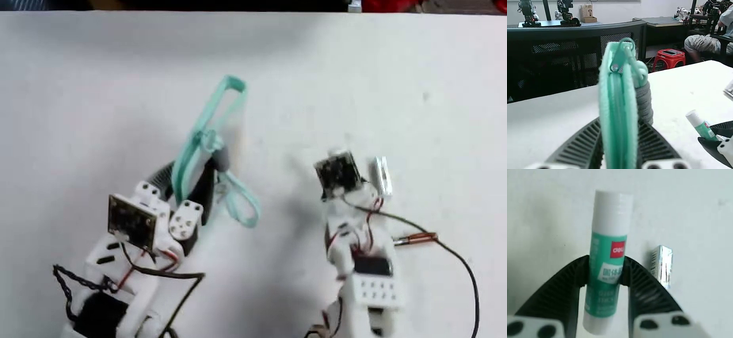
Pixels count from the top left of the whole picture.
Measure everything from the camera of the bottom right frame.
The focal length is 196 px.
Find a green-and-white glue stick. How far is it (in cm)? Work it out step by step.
Position in the image: (607, 259)
Endpoints: (589, 261), (623, 265)
Span in pixels = sqrt((623 - 589)^2 + (265 - 261)^2) = 34 px
True span: about 2.1 cm
Depth = focal length * true span / span in pixels = 196 * 2.1 / 34 = 12.1 cm
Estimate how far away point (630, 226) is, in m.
0.204
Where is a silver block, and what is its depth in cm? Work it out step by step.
Position in the image: (662, 265)
Endpoints: (649, 266), (671, 267)
Span in pixels = sqrt((671 - 649)^2 + (267 - 266)^2) = 22 px
True span: about 2.2 cm
Depth = focal length * true span / span in pixels = 196 * 2.2 / 22 = 19.6 cm
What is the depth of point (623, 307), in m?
0.172
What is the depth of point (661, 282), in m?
0.175
